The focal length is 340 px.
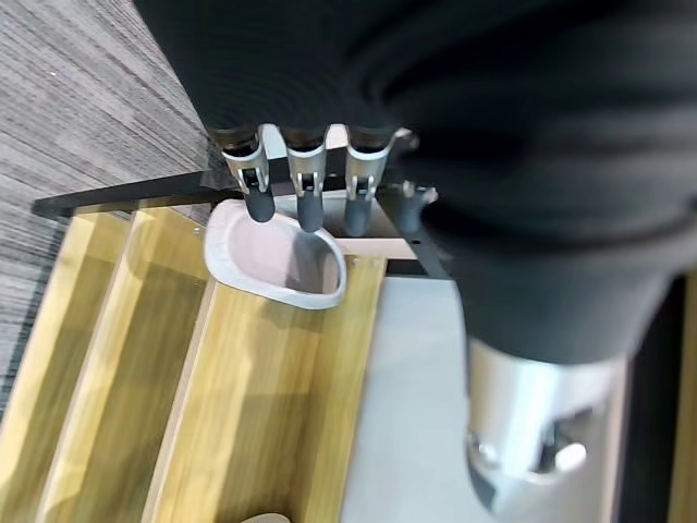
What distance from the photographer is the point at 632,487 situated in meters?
0.246

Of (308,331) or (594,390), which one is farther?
(308,331)

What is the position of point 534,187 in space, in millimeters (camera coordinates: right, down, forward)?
(26, -14, 49)

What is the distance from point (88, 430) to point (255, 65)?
19.53 inches

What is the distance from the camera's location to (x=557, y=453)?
7.5 cm

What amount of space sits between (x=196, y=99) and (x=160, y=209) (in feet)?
1.290

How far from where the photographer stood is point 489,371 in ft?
0.240

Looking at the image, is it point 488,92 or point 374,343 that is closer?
point 488,92

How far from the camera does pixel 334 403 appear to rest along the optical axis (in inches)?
17.32

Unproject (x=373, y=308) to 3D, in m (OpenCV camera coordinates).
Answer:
(0.022, 0.036, 0.446)

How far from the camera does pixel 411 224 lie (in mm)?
150

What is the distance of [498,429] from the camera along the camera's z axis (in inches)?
3.04

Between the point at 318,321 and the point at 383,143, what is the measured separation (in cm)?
36.5

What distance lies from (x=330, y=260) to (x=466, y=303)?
29.6 cm

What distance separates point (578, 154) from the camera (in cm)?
4.5

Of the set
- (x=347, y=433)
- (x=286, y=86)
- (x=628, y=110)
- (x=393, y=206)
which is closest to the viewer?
(x=628, y=110)

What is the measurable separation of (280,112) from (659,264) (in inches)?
3.00

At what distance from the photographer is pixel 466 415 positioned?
1.285 ft

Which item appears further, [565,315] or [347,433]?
[347,433]

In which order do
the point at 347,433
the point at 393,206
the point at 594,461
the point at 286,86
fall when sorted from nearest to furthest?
the point at 286,86
the point at 393,206
the point at 594,461
the point at 347,433

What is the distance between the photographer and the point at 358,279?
1.505 feet

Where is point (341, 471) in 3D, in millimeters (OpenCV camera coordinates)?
(-18, 233, 418)
